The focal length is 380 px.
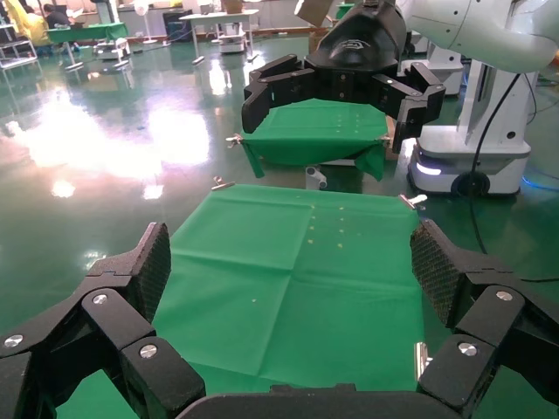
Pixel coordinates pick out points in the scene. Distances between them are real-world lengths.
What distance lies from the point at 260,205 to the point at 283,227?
0.119 m

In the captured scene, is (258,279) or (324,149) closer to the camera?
(258,279)

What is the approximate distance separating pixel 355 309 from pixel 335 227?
0.929 feet

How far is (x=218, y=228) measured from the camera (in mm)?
980

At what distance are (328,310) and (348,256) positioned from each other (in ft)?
0.593

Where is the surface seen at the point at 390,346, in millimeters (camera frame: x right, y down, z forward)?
(199, 246, 685)

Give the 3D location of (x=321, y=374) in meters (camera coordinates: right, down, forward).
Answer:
(0.071, 0.278, 0.636)

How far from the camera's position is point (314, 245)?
36.55 inches

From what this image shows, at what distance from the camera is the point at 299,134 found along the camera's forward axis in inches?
61.10

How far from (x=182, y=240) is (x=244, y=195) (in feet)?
0.858

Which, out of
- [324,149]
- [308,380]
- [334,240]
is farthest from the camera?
[324,149]

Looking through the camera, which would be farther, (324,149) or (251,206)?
(324,149)

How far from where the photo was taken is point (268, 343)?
2.243ft

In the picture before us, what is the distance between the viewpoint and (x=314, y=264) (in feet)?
2.843

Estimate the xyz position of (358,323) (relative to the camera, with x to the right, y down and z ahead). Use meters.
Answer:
(0.150, 0.218, 0.727)

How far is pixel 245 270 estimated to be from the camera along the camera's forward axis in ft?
2.786

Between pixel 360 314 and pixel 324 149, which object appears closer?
pixel 360 314

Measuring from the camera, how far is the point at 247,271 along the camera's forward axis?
0.842 metres

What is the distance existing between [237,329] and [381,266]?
1.183ft

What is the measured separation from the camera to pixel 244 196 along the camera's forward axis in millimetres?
1108

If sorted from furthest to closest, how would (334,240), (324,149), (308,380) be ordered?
1. (324,149)
2. (334,240)
3. (308,380)

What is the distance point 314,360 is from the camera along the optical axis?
659 mm

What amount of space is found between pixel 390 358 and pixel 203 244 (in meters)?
0.492
